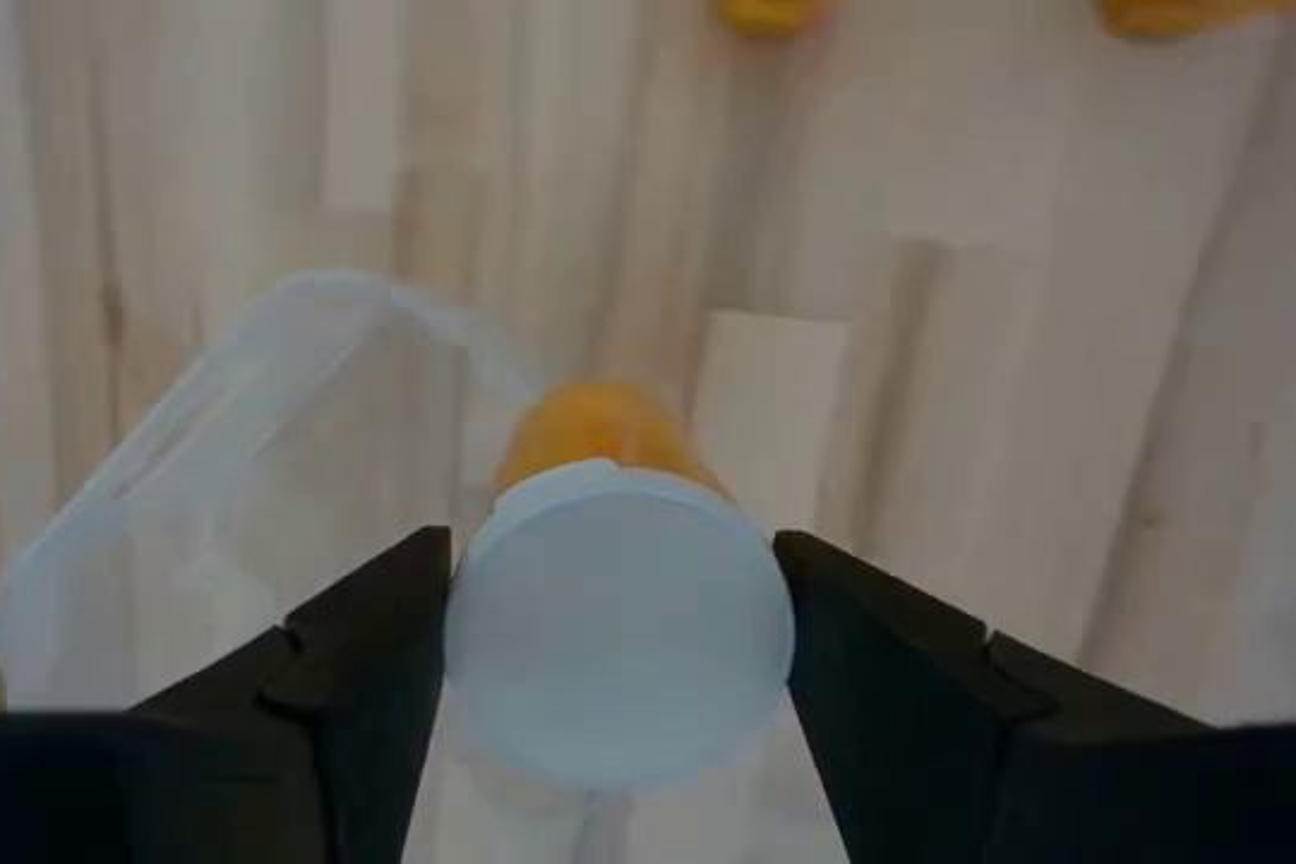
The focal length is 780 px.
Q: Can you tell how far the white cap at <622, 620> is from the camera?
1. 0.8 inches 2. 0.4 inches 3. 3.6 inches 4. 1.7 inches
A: 3. 3.6 inches
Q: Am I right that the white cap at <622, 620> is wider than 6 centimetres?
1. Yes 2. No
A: 2. No
